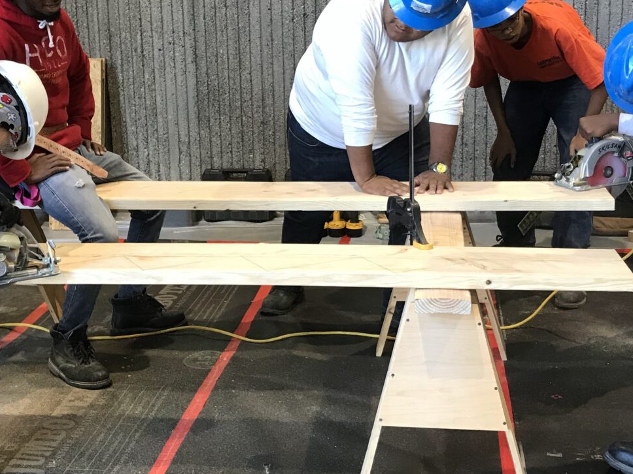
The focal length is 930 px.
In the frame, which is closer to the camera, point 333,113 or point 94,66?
point 333,113

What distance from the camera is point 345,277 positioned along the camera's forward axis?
2.80 m

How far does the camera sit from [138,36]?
6184 millimetres

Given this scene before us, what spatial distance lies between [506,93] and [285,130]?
1628 millimetres

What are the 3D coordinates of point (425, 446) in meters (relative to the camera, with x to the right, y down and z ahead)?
(0.39, 0.75, 3.42)

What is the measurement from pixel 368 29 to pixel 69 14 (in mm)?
3335

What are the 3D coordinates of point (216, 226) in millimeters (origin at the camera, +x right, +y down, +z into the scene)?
(-663, -70, 6163)

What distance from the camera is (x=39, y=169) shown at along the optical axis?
11.9 feet

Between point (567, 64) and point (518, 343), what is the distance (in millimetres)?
1385

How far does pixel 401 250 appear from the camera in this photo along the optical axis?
3032mm

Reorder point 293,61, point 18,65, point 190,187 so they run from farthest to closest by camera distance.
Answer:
point 293,61 > point 190,187 > point 18,65

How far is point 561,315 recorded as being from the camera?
465 cm

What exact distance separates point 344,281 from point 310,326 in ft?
5.93

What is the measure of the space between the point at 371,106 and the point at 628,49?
998 mm

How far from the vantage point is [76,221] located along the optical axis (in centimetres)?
367

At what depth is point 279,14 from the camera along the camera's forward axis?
606 cm

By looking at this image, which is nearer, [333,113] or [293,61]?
[333,113]

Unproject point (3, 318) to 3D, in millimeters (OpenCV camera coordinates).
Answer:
(-1588, 415, 4699)

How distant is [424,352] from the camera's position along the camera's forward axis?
2865 mm

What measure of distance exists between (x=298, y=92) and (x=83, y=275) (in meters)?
1.70

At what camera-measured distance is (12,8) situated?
3.65 metres

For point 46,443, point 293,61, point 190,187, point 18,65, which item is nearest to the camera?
point 18,65

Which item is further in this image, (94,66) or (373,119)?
(94,66)
